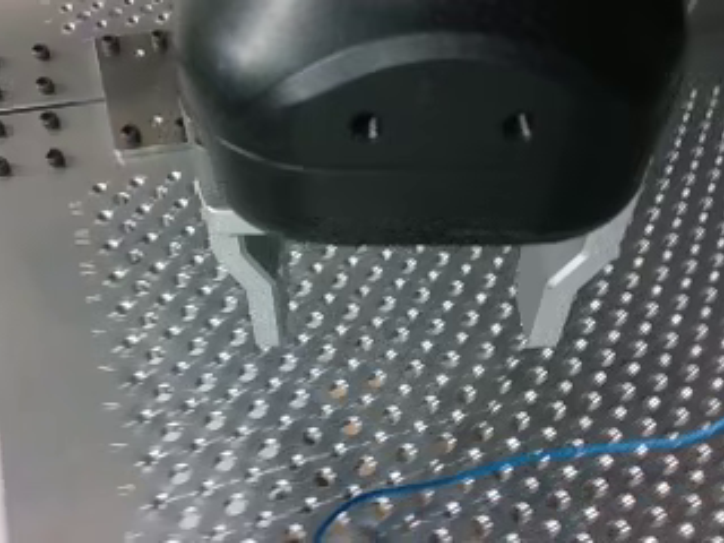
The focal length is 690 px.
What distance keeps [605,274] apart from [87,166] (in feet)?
0.980

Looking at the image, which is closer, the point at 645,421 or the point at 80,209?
the point at 645,421

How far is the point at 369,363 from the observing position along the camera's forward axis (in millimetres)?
341

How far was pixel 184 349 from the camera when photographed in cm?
33.3

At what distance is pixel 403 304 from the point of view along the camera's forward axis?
1.190 feet

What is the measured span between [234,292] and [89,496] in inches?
4.62

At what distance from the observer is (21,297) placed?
0.338m

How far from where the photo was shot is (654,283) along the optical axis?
390 millimetres

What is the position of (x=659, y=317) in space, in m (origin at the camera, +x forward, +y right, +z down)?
(0.377, 0.162, 0.025)

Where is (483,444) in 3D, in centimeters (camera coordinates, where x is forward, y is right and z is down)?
(32.4, 5.7, 8.2)

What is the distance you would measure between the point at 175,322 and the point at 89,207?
88 millimetres

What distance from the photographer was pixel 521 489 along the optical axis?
12.36 inches

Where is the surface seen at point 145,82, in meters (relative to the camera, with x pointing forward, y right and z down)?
(0.424, -0.132, -0.115)

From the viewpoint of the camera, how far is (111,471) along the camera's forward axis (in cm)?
29.6

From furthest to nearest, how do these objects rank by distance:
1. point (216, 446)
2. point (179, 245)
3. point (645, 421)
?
point (179, 245)
point (645, 421)
point (216, 446)

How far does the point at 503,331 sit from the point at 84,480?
0.213 metres

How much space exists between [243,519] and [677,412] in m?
0.220

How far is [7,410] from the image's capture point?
306 mm

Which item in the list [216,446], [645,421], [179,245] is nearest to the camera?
[216,446]

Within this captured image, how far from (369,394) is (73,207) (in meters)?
0.190

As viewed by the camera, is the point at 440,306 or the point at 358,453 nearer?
the point at 358,453

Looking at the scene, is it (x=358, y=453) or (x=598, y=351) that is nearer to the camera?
(x=358, y=453)

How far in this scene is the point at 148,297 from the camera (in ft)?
1.137
